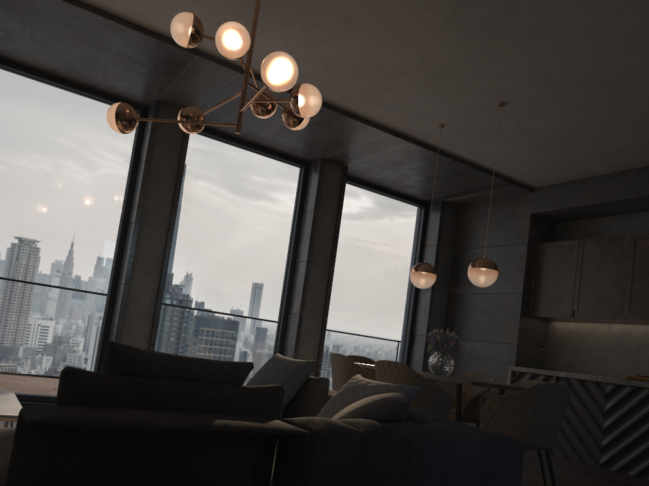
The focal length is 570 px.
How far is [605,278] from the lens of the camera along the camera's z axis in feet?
19.3

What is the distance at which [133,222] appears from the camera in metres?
5.43

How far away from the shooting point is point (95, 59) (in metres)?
4.95

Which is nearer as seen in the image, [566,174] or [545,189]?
[566,174]

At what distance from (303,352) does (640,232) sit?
384cm

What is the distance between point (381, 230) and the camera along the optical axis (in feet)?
24.2

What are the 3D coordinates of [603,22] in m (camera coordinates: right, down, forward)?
(1.71, -1.34, 3.62)

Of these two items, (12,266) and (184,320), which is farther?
(184,320)

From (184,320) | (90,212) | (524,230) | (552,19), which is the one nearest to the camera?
(552,19)

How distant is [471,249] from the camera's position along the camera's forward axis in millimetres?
7377

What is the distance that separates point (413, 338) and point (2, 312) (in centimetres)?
476

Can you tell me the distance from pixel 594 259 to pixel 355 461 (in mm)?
5004

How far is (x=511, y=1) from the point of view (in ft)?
11.6

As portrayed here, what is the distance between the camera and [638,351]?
18.9 ft

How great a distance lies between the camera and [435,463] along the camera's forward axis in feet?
6.92

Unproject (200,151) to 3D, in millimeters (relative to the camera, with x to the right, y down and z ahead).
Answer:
(-1318, -966, 6130)

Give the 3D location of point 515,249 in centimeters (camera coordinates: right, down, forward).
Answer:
(227, 8, 679)

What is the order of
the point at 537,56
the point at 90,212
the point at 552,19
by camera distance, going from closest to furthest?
the point at 552,19
the point at 537,56
the point at 90,212

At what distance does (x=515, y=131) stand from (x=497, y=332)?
99.9 inches

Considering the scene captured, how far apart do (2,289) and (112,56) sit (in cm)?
225

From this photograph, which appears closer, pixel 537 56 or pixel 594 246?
pixel 537 56

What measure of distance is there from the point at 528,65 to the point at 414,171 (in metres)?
2.50

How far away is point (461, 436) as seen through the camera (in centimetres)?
225
